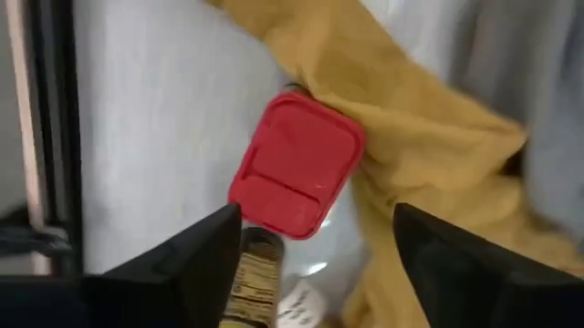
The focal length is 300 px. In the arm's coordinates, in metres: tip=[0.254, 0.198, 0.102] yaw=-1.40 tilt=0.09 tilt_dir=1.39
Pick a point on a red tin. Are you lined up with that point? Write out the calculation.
Red tin: pixel (297, 164)
Going straight down, the gripper lands at: (321, 195)
Error right in the image ≈ -0.011 m
Error up in the image ≈ 0.014 m
Image right, in the arm's axes = (cos(yaw), sin(yaw)) = (cos(-1.40), sin(-1.40)) = (0.170, -0.985)
Image up, in the arm's axes = (-sin(yaw), cos(yaw)) = (0.985, 0.170)
Move = error right × image right + error up × image up = -0.011 × (0.170, -0.985) + 0.014 × (0.985, 0.170) = (0.012, 0.013) m
Target = tip + move = (0.254, 0.198) + (0.012, 0.013) = (0.266, 0.211) m
Distance to move = √(0.012² + 0.013²) = 0.018 m
Lined up (within 0.02 m)? 0.018 < 0.02, so yes
